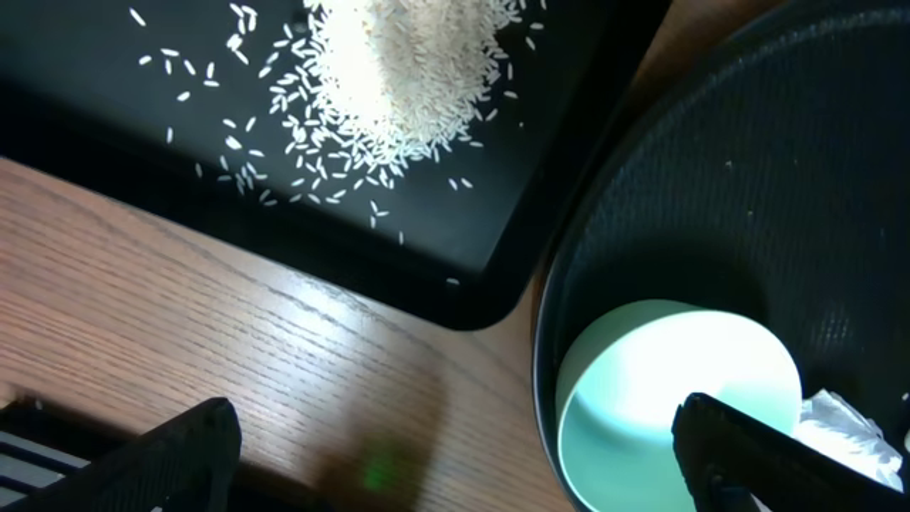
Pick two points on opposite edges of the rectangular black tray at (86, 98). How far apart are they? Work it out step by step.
True size ≈ 22.3 cm
Edges: (31, 164), (582, 164)
Size in the image = 582 − 31 = 551 px
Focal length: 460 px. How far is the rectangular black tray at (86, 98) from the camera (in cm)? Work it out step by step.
Distance from the camera = focal length × true size / size in the image = 460 × 22.3 / 551 = 18.6 cm
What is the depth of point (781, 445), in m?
0.07
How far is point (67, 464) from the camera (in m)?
0.24
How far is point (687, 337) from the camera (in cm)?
25.4
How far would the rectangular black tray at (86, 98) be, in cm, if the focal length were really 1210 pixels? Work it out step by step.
Distance from the camera = focal length × true size / size in the image = 1210 × 22.3 / 551 = 49.0 cm
